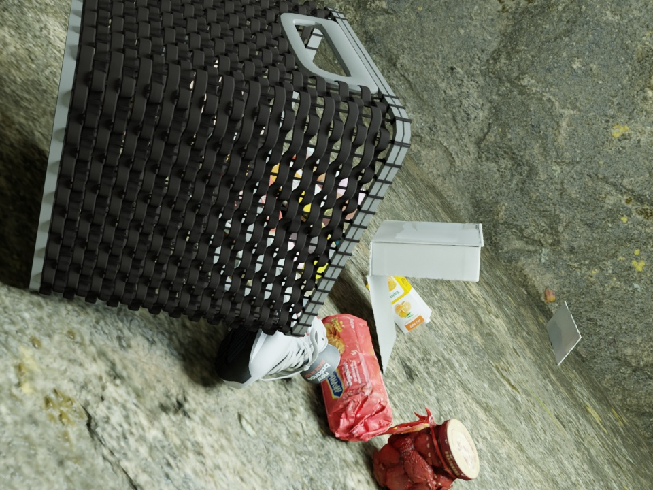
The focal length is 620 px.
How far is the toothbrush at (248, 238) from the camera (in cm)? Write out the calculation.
Edges: (264, 195), (236, 267)
Physical size across the view ≈ 9.5 cm
Size in the image = √((264 - 236)² + (267 - 195)²) = 77 px
Depth = focal length · physical size / size in the image = 620 · 9.5 / 77 = 76.5 cm
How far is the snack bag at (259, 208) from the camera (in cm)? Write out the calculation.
Edges: (284, 142), (237, 266)
Physical size across the view ≈ 18.1 cm
Size in the image = √((284 - 237)² + (266 - 142)²) = 133 px
Depth = focal length · physical size / size in the image = 620 · 18.1 / 133 = 84.4 cm
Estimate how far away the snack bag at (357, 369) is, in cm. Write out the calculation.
Edges: (339, 314), (365, 441)
Physical size across the view ≈ 16.2 cm
Size in the image = √((365 - 339)² + (441 - 314)²) = 130 px
Depth = focal length · physical size / size in the image = 620 · 16.2 / 130 = 77.3 cm
